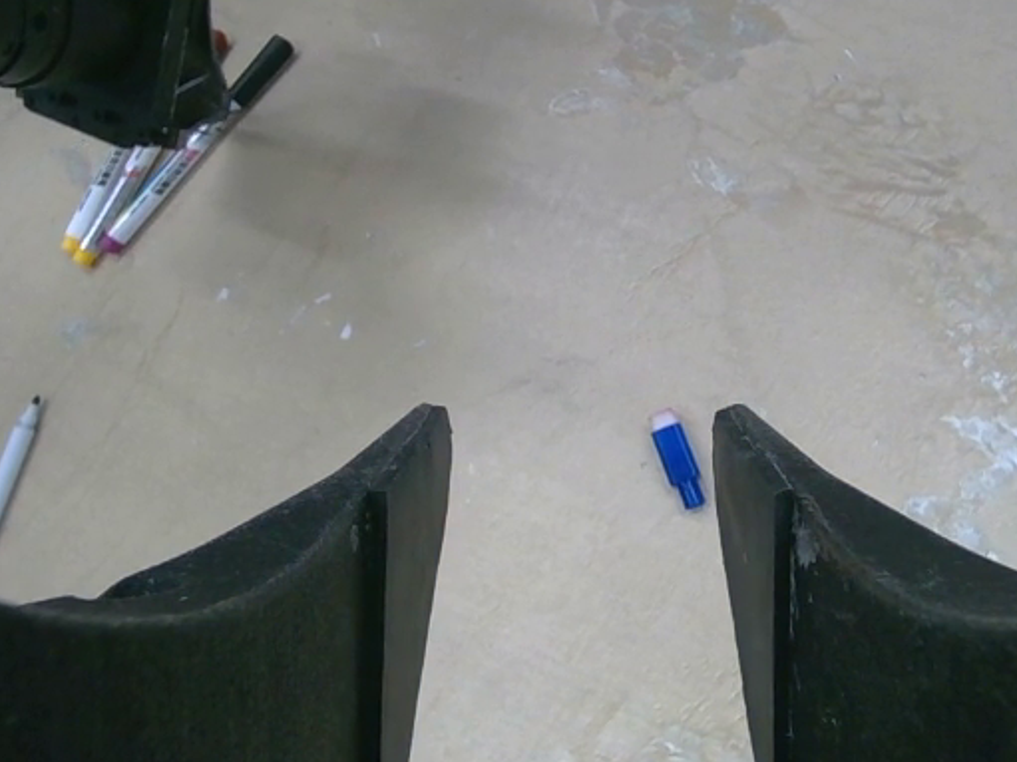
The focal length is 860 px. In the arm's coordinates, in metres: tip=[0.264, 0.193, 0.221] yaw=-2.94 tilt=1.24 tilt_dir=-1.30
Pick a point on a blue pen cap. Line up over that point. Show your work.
Blue pen cap: at (669, 438)
Where the gripper would land: (697, 539)
Error right in the picture ≈ -0.008 m
Error up in the picture ≈ 0.038 m
Picture right, in the arm's axes = (cos(yaw), sin(yaw)) = (cos(-2.94), sin(-2.94)) = (-0.980, -0.200)
Picture up, in the arm's axes = (-sin(yaw), cos(yaw)) = (0.200, -0.980)
Move = error right * picture right + error up * picture up = -0.008 * (-0.980, -0.200) + 0.038 * (0.200, -0.980) = (0.015, -0.036) m
Goal = tip + move = (0.264, 0.193) + (0.015, -0.036) = (0.279, 0.157) m
Distance to move = sqrt(0.015^2 + (-0.036)^2) = 0.039 m
Lined up already (within 0.02 m)? 0.039 >= 0.02, so no
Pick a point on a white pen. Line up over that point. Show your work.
White pen: at (6, 470)
Where the gripper would land: (697, 539)
Error right in the picture ≈ -0.328 m
Error up in the picture ≈ 0.038 m
Picture right, in the arm's axes = (cos(yaw), sin(yaw)) = (cos(-2.94), sin(-2.94)) = (-0.980, -0.200)
Picture up, in the arm's axes = (-sin(yaw), cos(yaw)) = (0.200, -0.980)
Move = error right * picture right + error up * picture up = -0.328 * (-0.980, -0.200) + 0.038 * (0.200, -0.980) = (0.329, 0.028) m
Goal = tip + move = (0.264, 0.193) + (0.329, 0.028) = (0.593, 0.221) m
Distance to move = sqrt(0.329^2 + 0.028^2) = 0.330 m
Lined up already (within 0.02 m)? 0.330 >= 0.02, so no
